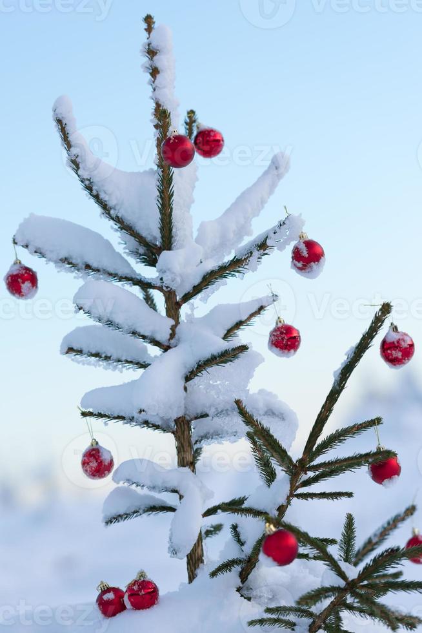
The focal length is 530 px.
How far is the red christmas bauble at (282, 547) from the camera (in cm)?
200.6
